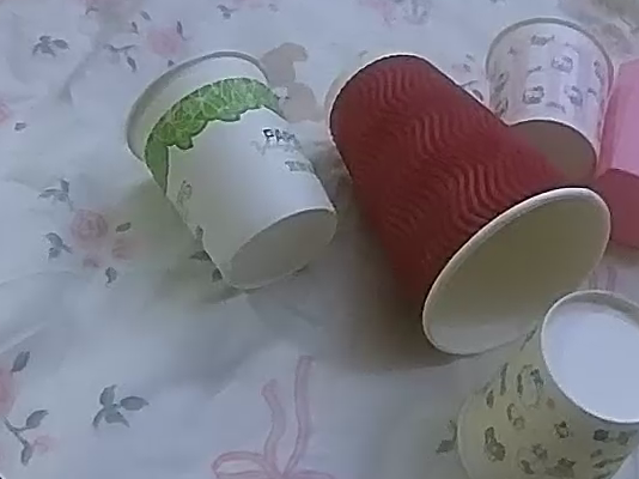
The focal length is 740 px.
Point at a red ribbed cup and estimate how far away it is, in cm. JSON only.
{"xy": [433, 163], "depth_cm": 27.8}
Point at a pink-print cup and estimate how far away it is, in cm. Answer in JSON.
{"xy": [546, 71], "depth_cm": 33.0}
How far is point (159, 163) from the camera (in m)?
0.297
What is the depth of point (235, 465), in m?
0.262
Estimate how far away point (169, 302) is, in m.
0.300
